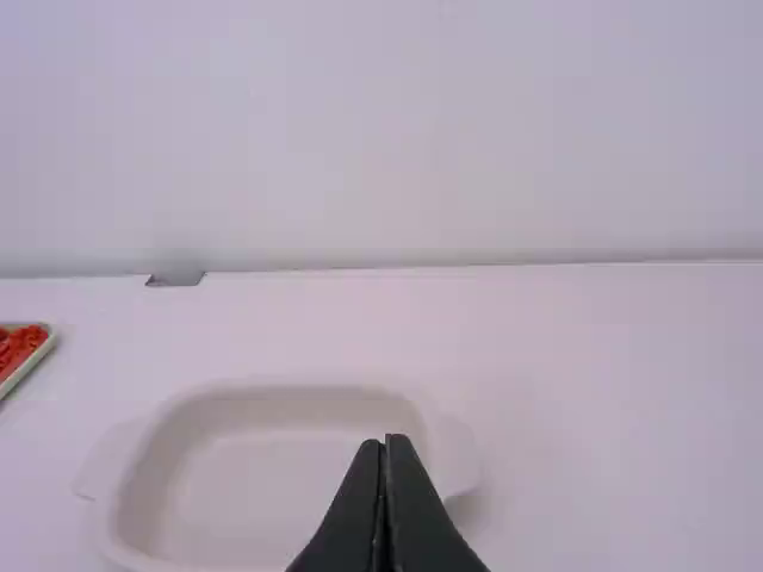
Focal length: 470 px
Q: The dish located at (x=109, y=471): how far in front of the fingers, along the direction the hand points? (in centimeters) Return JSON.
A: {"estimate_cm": 12.9}
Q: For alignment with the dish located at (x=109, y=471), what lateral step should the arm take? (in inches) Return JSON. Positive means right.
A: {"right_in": -6.4}
